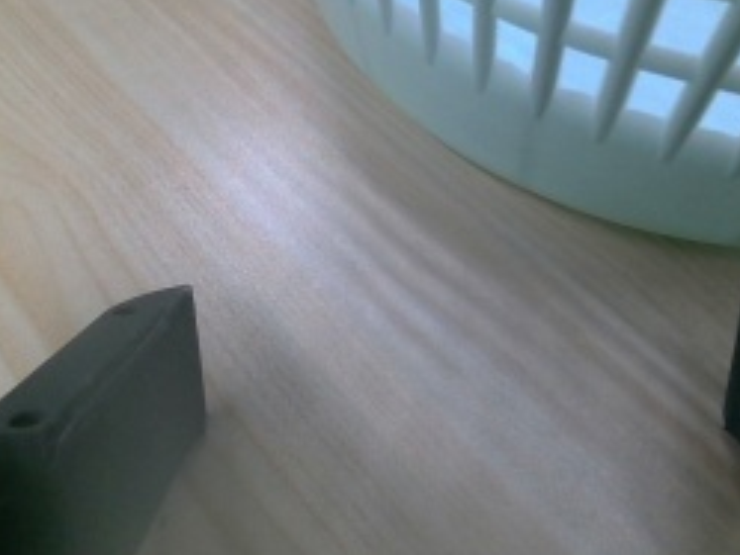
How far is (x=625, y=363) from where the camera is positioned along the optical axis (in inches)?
4.04

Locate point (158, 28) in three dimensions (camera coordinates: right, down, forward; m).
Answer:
(-0.047, -0.056, 0.148)

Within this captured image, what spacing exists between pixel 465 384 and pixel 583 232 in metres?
0.037

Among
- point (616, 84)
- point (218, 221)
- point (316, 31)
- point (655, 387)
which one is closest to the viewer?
point (616, 84)

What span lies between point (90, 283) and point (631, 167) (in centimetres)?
9.2

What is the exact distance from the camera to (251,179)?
12.5cm

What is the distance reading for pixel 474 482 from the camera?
0.313 feet

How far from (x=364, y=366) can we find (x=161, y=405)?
0.036 meters

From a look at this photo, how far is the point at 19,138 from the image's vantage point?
0.134 m

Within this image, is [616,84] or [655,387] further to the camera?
[655,387]

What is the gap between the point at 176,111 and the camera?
0.444 ft

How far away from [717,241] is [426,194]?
0.168 feet

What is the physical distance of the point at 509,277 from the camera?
112 millimetres

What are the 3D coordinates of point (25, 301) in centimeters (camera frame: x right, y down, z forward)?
(-6.0, 0.4, 11.5)

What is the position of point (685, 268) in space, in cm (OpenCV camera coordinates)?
(5.5, -0.2, 11.0)

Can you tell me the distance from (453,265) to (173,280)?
49mm

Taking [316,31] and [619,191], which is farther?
[316,31]

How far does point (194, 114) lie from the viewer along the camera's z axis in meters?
0.134

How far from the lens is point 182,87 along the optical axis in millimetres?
138

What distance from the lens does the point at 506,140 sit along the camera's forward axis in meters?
0.106

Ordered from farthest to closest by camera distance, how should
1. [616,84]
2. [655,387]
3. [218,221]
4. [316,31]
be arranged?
[316,31], [218,221], [655,387], [616,84]

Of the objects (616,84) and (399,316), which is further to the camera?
(399,316)
